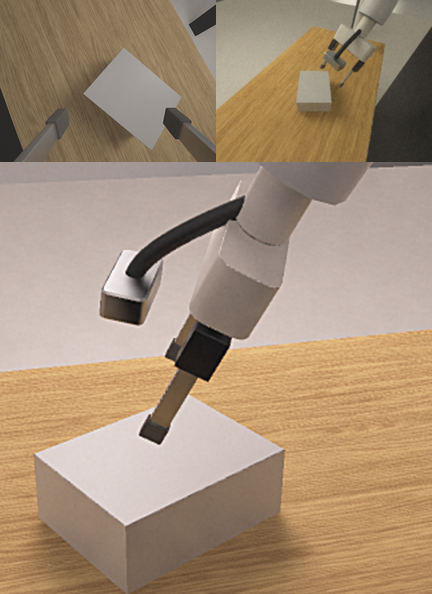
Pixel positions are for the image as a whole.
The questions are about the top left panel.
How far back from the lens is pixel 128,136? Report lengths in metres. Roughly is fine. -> 0.25 m
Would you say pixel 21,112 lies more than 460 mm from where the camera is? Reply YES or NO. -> NO
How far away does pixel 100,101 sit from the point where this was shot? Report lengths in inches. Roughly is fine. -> 7 in
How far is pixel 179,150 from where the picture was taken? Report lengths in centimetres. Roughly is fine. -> 27 cm
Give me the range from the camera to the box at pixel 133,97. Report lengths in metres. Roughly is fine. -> 0.20 m
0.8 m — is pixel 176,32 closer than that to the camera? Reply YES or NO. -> YES
